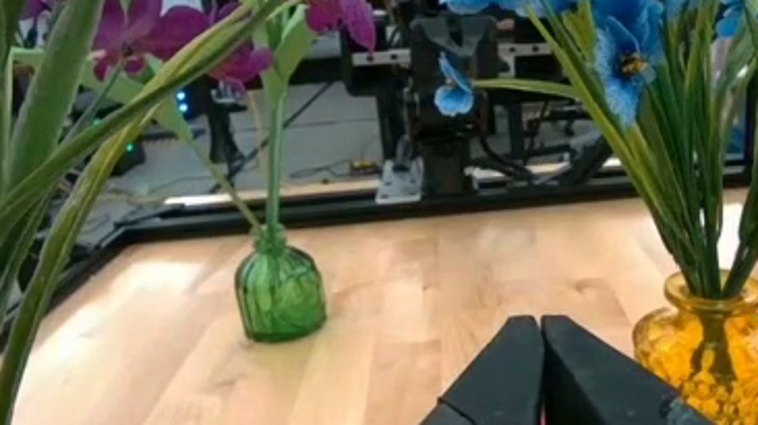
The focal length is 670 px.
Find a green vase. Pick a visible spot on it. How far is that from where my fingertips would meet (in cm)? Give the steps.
Where the fingertips would meet: pixel (541, 358), depth ≈ 11.0 cm
Green vase: pixel (278, 278), depth ≈ 50.5 cm
Forward = object depth − fingertip depth = 50.5 − 11.0 = 39.5 cm
Right of the fingertips ≈ -16.2 cm
Down from the fingertips ≈ 1.0 cm
Total distance = √(forward² + right² + down²) = √(39.5² + (-16.2)² + 1.0²) = 42.7 cm
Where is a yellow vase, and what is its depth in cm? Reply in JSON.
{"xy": [715, 349], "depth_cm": 30.4}
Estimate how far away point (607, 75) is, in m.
0.200
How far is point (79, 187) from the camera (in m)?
0.149
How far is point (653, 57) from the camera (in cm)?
20.9
